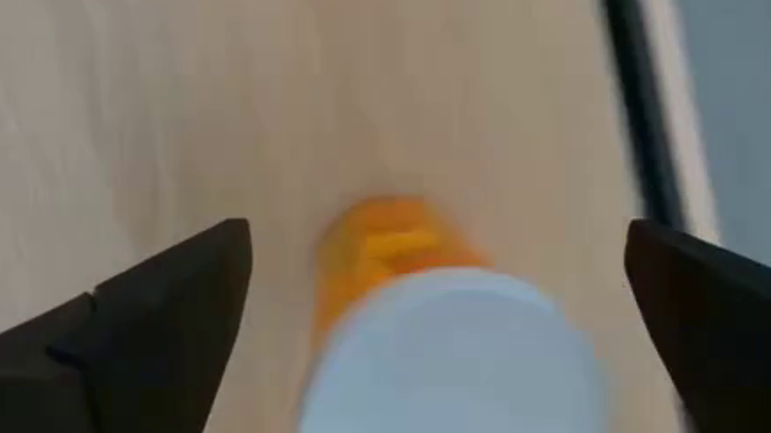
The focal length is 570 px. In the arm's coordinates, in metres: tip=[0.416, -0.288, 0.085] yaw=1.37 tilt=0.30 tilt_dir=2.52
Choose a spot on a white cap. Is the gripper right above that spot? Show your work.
White cap: at (456, 377)
Going straight down, the gripper lands at: (446, 239)
Offset right in the image ≈ -0.004 m
Offset up in the image ≈ -0.013 m
Image right, in the arm's axes = (cos(yaw), sin(yaw)) = (cos(1.37), sin(1.37)) = (0.199, 0.980)
Image up, in the arm's axes = (-sin(yaw), cos(yaw)) = (-0.980, 0.199)
Move = offset right × image right + offset up × image up = -0.004 × (0.199, 0.980) + (-0.013) × (-0.980, 0.199) = (0.012, -0.007) m
Target = tip + move = (0.416, -0.288) + (0.012, -0.007) = (0.428, -0.295) m
Length of the move = √(0.012² + (-0.007)²) = 0.014 m
Lined up (within 0.02 m)? 0.014 < 0.02, so yes
